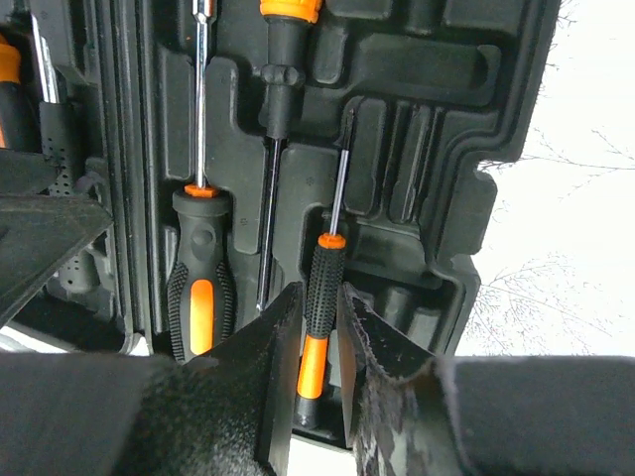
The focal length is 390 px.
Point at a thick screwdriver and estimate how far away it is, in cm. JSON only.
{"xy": [327, 267], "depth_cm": 16.0}
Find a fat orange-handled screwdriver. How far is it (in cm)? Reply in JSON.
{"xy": [199, 285], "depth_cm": 17.6}
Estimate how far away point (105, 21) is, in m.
0.148
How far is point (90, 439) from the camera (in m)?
0.030
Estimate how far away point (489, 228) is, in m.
0.160
